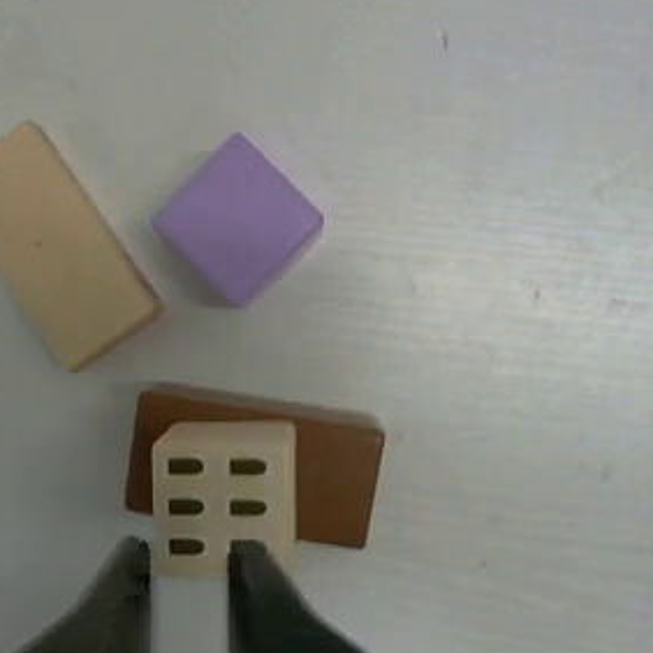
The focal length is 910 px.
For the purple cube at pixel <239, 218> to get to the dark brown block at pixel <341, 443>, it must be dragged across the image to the right.
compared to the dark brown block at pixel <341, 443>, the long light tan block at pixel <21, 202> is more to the left in this shot.
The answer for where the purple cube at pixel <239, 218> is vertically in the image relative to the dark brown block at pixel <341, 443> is up.
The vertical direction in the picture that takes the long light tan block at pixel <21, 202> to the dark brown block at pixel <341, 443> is down.
